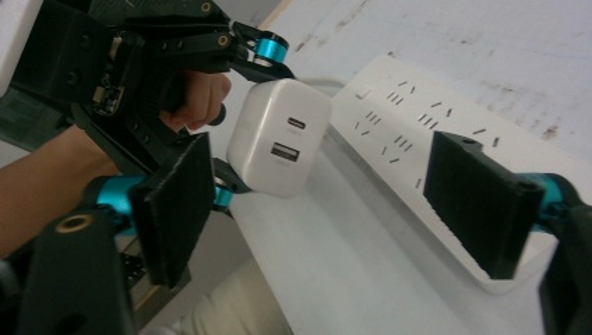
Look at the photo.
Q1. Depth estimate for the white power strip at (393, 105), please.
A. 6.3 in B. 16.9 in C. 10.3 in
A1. C

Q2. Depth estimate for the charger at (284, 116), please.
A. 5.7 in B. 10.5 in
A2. A

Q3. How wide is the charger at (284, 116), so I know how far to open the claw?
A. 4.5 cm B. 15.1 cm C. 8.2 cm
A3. A

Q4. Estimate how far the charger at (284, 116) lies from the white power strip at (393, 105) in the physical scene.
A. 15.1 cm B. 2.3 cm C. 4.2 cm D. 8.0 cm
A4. A

